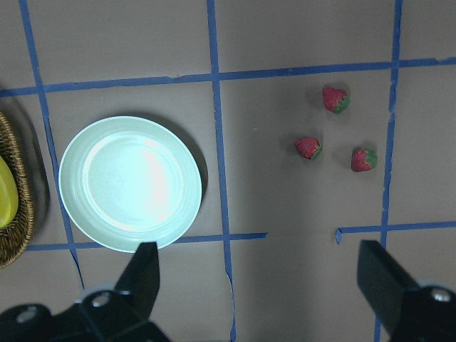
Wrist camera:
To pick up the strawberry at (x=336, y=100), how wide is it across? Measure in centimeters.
3.2cm.

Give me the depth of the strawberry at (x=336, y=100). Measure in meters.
0.424m.

